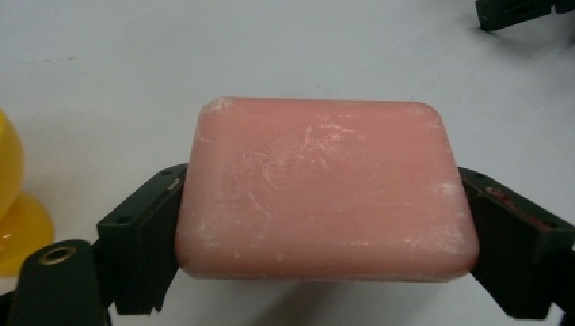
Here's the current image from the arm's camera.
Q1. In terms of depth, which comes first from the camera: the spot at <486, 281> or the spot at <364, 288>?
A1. the spot at <486, 281>

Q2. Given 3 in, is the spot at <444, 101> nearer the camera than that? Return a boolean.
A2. false

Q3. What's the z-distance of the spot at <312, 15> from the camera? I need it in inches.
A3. 8.6 in

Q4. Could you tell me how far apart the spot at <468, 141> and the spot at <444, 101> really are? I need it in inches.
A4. 1.2 in

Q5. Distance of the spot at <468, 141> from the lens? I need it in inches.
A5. 6.6 in

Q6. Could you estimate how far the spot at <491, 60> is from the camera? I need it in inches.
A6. 8.0 in

